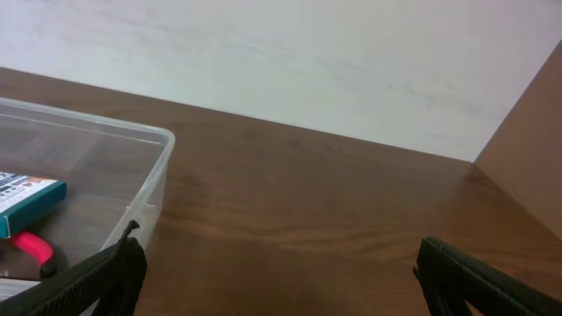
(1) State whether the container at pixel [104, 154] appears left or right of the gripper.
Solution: left
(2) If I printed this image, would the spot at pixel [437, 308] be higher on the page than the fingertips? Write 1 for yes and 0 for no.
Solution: 0
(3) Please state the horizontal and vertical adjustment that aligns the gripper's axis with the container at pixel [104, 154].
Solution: left by 18.5 centimeters; down by 5.0 centimeters
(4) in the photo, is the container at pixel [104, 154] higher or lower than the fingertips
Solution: higher
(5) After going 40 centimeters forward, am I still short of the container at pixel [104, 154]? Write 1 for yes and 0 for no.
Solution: 0
